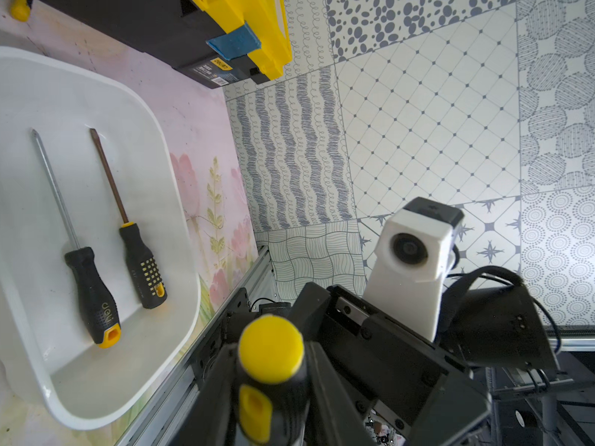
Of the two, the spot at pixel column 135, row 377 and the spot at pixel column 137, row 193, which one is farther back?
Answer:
The spot at pixel column 137, row 193
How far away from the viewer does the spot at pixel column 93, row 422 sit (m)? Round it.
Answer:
0.16 m
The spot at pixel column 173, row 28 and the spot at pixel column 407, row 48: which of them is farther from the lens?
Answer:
The spot at pixel column 407, row 48
